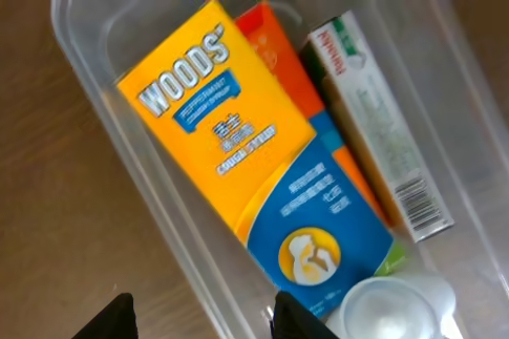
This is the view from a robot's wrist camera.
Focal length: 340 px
As viewed from the wrist camera, by how much is the orange box at 275,53 above or below the gripper's line? I need it in inches.
Up 2.3 in.
